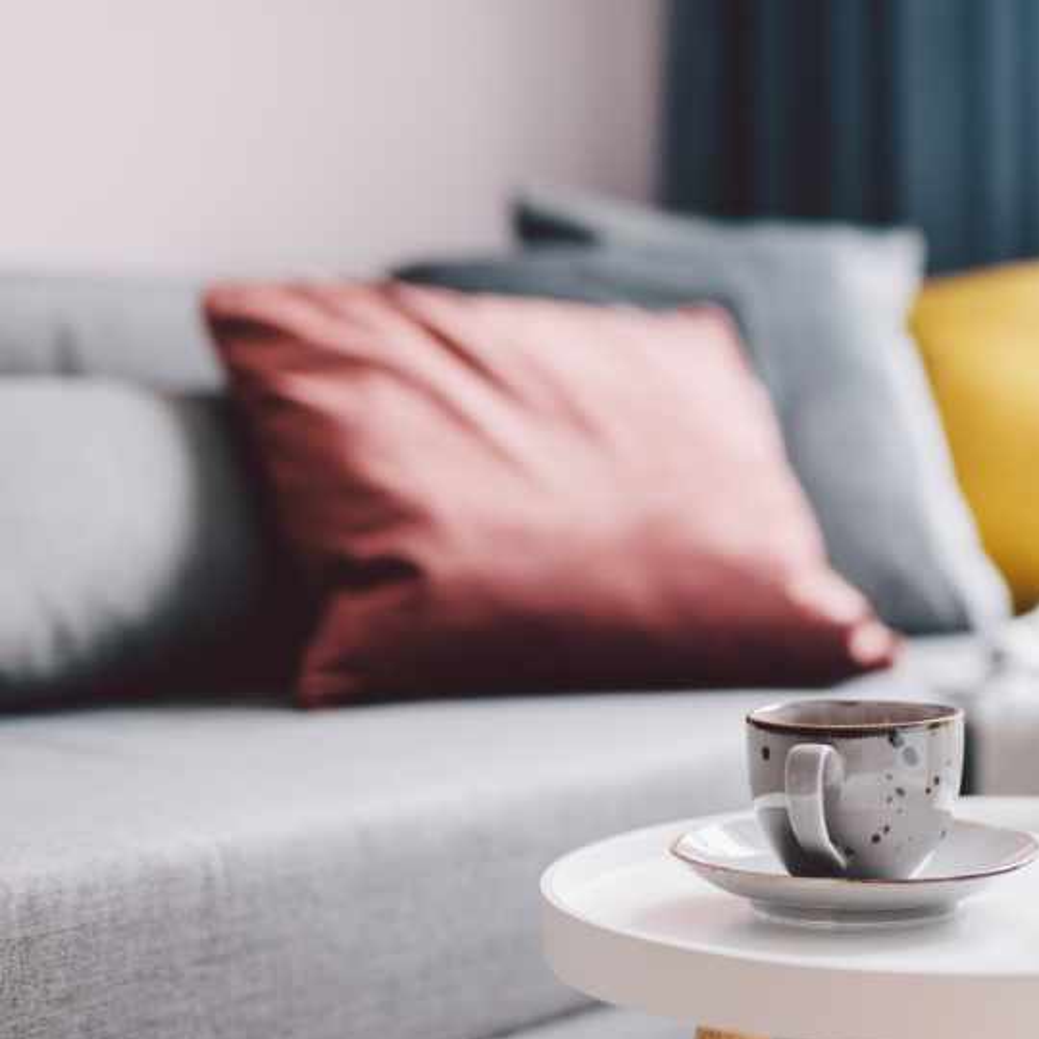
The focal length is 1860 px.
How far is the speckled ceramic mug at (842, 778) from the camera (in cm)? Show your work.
Endpoints: (749, 786), (961, 786)
Real size ≈ 10.0 cm
Apparent size = 961 − 749 = 212 px
Distance = focal length × real size / apparent size = 1860 × 10.0 / 212 = 87.7 cm
